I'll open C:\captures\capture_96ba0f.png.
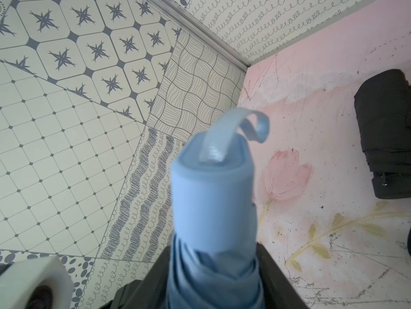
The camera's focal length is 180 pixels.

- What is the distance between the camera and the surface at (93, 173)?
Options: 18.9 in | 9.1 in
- 18.9 in
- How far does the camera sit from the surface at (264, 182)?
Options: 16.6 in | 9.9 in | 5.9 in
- 16.6 in
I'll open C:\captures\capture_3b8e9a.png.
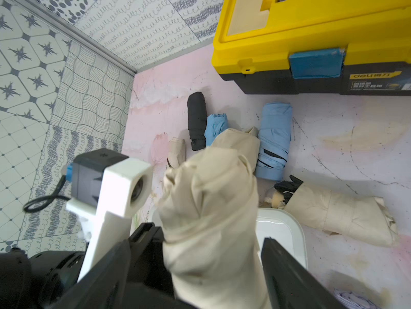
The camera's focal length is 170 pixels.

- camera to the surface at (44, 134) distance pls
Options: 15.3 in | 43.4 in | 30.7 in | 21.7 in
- 21.7 in
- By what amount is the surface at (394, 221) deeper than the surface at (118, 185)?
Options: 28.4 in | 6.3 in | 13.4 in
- 6.3 in
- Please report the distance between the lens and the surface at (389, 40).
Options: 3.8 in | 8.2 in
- 8.2 in
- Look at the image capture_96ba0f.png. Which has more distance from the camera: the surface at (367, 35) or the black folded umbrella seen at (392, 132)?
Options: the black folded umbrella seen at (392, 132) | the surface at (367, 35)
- the surface at (367, 35)
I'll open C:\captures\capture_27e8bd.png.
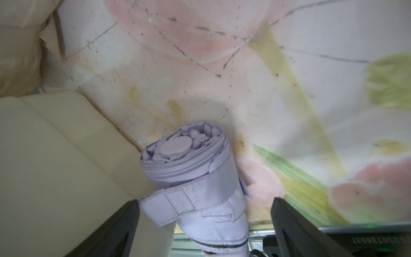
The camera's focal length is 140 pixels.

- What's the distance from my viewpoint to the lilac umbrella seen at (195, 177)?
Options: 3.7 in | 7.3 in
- 3.7 in
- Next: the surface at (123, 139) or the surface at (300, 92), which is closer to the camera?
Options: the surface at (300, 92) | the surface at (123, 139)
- the surface at (300, 92)
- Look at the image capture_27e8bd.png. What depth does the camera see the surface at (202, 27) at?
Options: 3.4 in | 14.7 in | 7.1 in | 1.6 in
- 3.4 in
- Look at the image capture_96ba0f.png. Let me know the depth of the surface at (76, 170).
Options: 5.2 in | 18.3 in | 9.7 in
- 18.3 in
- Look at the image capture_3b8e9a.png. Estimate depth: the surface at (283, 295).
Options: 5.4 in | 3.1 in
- 3.1 in
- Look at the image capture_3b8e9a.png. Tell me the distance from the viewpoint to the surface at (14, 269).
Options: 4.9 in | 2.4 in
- 4.9 in
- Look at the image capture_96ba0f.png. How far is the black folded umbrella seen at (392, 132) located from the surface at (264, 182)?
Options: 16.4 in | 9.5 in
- 9.5 in
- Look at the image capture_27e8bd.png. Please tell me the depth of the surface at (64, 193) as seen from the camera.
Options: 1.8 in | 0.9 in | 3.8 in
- 3.8 in
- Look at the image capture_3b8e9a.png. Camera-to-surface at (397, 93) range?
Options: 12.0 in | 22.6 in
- 12.0 in
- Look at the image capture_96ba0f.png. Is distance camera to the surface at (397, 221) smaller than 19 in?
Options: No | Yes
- Yes
